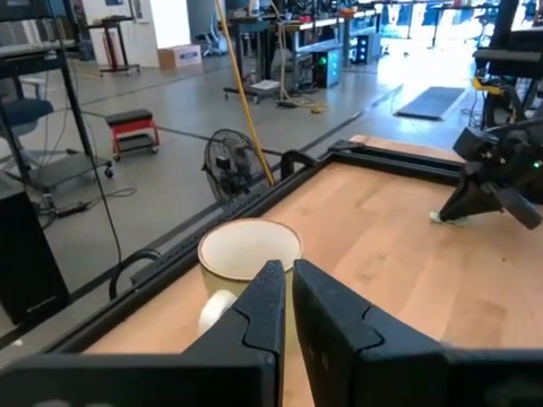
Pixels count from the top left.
the white mug @ 248,257 side relative to gripper (left/right): Left.
forward gap from the jaw tips along the gripper's pointing direction to the white mug @ 248,257: 8 inches.
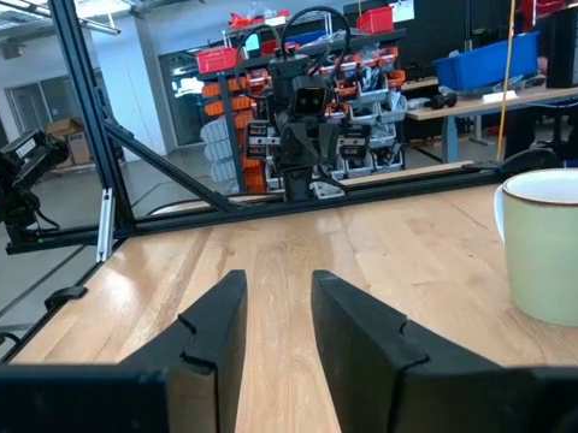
the mug side relative to gripper (left/right): Right.
forward gap from the jaw tips along the gripper's pointing direction to the mug: 7 inches.
